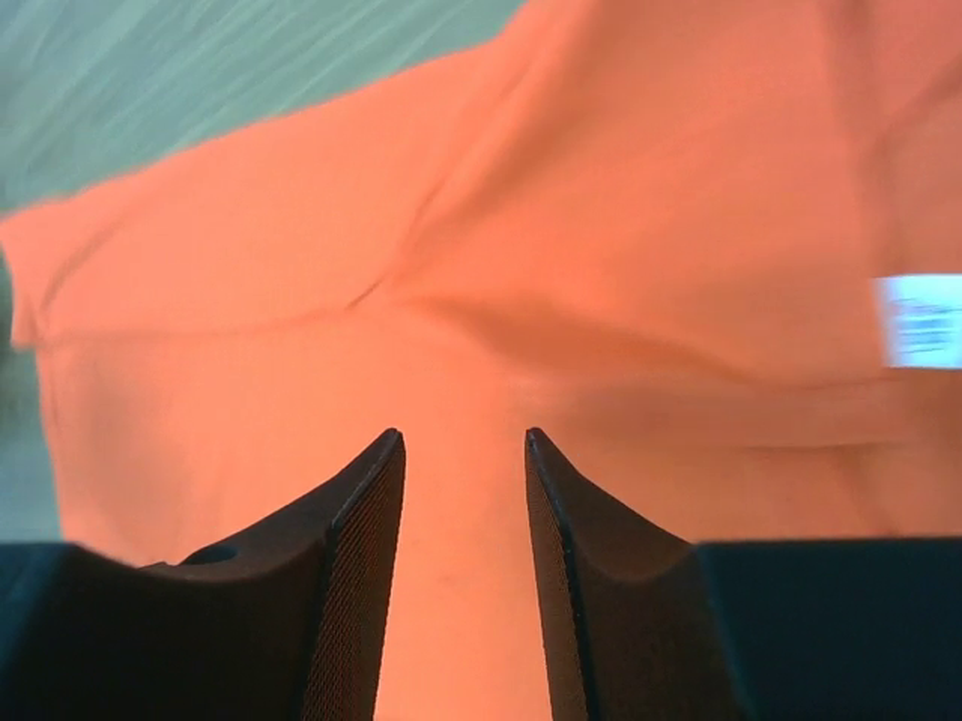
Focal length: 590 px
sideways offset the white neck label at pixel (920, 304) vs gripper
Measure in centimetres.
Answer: right 12.5 cm
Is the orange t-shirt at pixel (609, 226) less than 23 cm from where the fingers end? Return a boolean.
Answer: true
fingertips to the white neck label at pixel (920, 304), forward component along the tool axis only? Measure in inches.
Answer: 1.3 in
